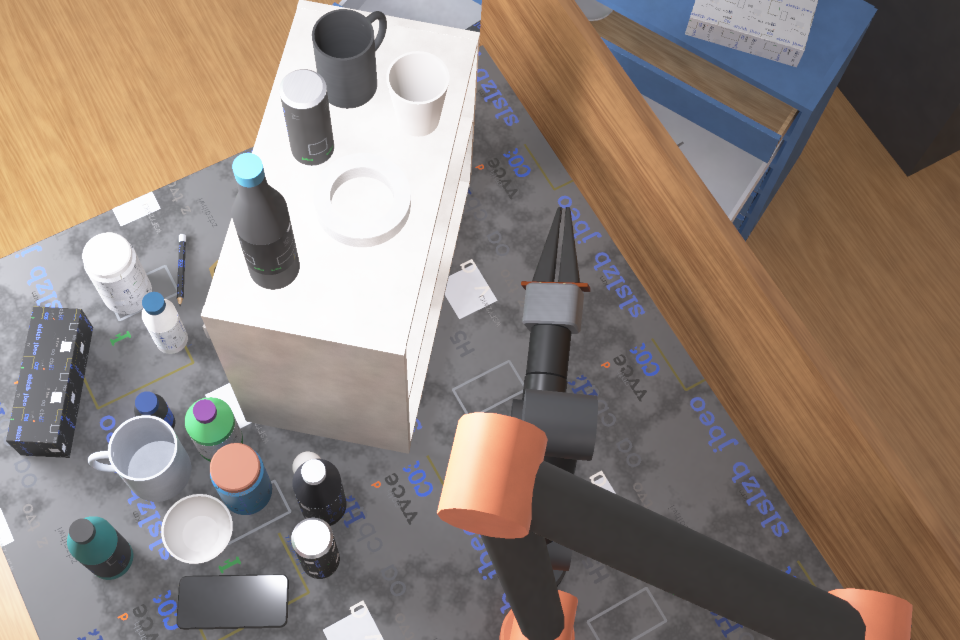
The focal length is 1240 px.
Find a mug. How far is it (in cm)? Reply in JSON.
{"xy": [146, 458], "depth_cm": 173.4}
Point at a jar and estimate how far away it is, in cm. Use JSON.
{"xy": [116, 272], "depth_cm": 170.3}
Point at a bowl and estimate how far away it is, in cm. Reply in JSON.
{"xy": [197, 528], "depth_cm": 169.7}
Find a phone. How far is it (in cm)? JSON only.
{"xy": [233, 601], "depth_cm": 165.6}
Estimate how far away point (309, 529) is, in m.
1.57
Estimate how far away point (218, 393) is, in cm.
178.0
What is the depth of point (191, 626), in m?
1.64
